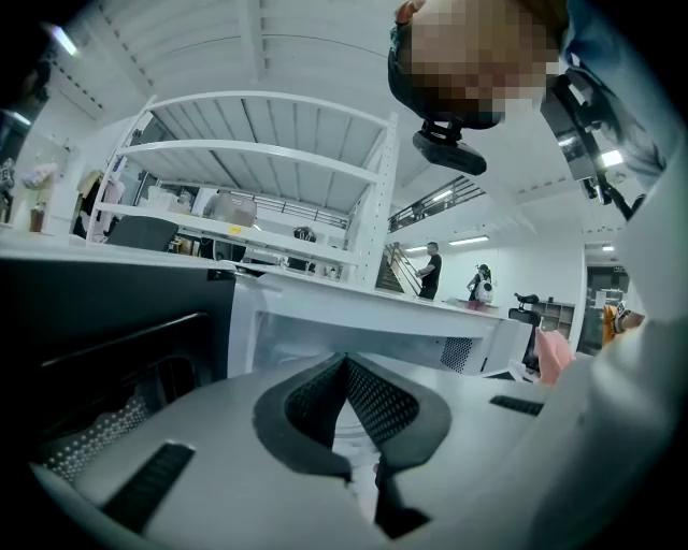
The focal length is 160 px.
* **real distance pixel 470,228 to pixel 215,326:** 4.496 m
* **real distance pixel 283,189 to pixel 244,337:** 1.163 m
* **real distance pixel 315,177 to pixel 295,245:** 0.452 m
* **depth reading for pixel 215,326:** 0.077 m
* **viewer distance to pixel 283,189:** 1.006 m
* **farther from camera (pixel 295,245 vs pixel 470,228):** Pixel 470,228
